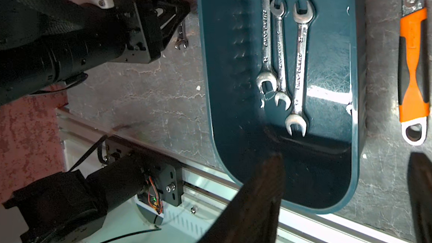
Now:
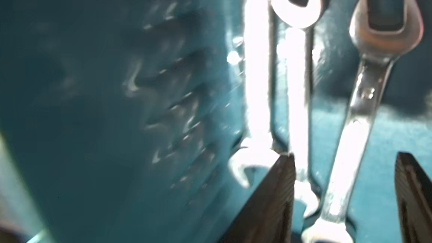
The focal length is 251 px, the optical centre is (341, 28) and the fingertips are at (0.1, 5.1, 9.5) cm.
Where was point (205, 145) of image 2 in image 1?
[246, 71]
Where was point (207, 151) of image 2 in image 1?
[247, 75]
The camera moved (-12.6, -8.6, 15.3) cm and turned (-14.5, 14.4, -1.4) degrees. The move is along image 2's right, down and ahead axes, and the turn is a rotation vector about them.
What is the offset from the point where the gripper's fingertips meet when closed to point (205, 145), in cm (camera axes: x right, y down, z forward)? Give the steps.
In image 1: (246, 71)
Lens distortion: small
With the camera's turn undone = (246, 71) rotated by (14.5, -14.4, 1.4) degrees = (165, 5)
Parallax in y = 5 − 145 = -140 px
Pixels from centre = 5 − 28 = -23 px
Depth = (focal length × move down − pixels from centre × move ahead) / parallax = (251 × (-8.6) − (-23) × 15.3) / (-140) = (-2158.6 − (-351.9)) / (-140) = -1806.7 / (-140) = 12.9 cm
Right of the camera ≈ -7.1 cm
Down from the camera ≈ 5.6 cm
Offset = (right, down, depth) − fingertips = (-7.1, 5.6, 12.9) − (0.1, 5.1, 9.5) = (-7.2, 0.5, 3.4) cm
Would the fingertips close on that exact spot? no
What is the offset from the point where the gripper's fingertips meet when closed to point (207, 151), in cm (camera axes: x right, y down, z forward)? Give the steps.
In image 1: (247, 75)
Lens distortion: small
With the camera's turn undone = (247, 75) rotated by (14.5, -14.4, 1.4) degrees = (167, 9)
Parallax in y = 9 − 151 = -142 px
Pixels from centre = 9 − 28 = -19 px
Depth = (focal length × move down − pixels from centre × move ahead) / parallax = (251 × (-8.6) − (-19) × 15.3) / (-142) = (-2158.6 − (-290.7)) / (-142) = -1867.9 / (-142) = 13.2 cm
Right of the camera ≈ -7.1 cm
Down from the camera ≈ 6.1 cm
Offset = (right, down, depth) − fingertips = (-7.1, 6.1, 13.2) − (0.1, 5.1, 9.5) = (-7.2, 1.0, 3.7) cm
Would the fingertips close on that exact spot? no
